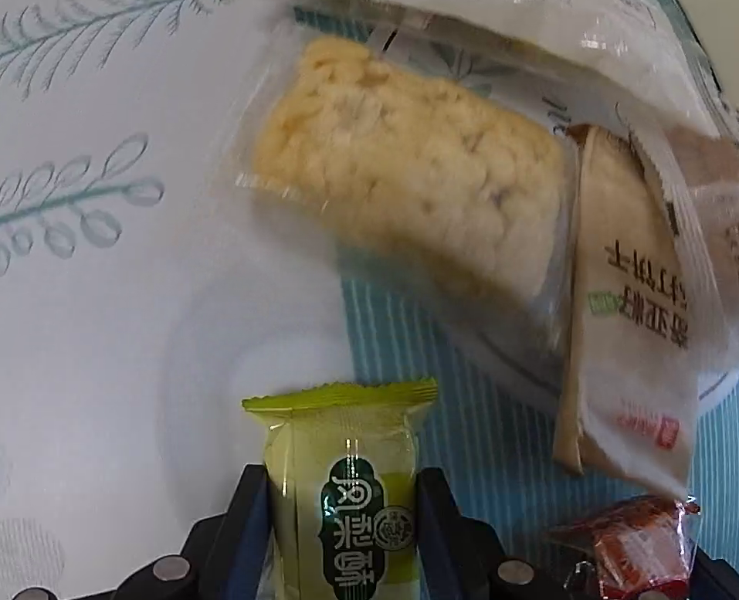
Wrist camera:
point x=255, y=8 camera range:
15.0 cm
point x=96, y=219 distance to camera:
12.6 cm
depth reading for point x=218, y=581:
6.8 cm
true distance point x=218, y=581 to point x=11, y=180:
14.4 cm
